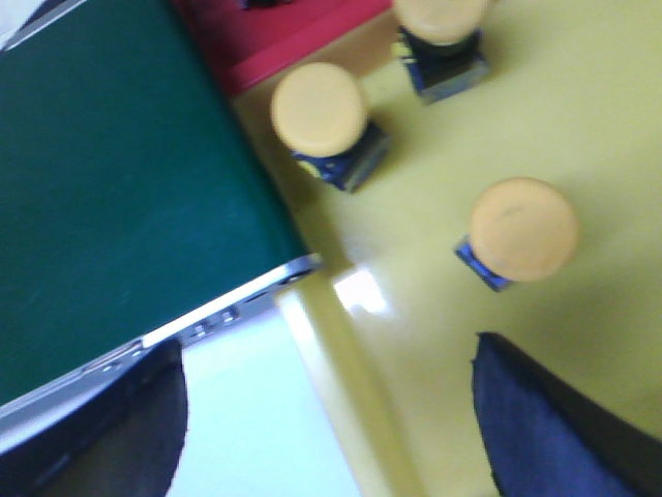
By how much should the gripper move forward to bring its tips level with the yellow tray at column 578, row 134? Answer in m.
0.161 meters in the pointing direction.
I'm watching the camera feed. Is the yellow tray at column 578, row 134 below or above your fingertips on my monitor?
The yellow tray at column 578, row 134 appears above the fingertips in the shot.
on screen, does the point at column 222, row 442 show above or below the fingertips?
In the image, the point at column 222, row 442 is below the fingertips.
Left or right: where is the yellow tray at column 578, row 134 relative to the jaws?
Pretty sure it's right.
